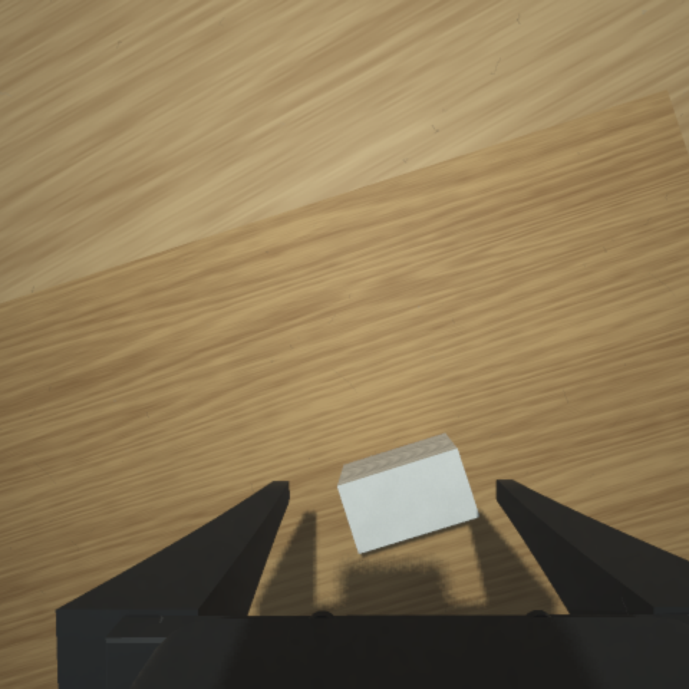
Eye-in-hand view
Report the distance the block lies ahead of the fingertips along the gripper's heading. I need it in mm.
Approx. 57 mm

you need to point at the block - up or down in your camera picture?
Down

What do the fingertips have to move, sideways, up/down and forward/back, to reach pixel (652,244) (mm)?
161 mm to the right, 111 mm up, 98 mm forward

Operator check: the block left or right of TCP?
Right

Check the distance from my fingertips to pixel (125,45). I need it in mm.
Approx. 313 mm

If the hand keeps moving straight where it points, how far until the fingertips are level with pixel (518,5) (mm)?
Approx. 109 mm

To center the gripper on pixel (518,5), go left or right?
Right

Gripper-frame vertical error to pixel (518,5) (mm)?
259 mm up

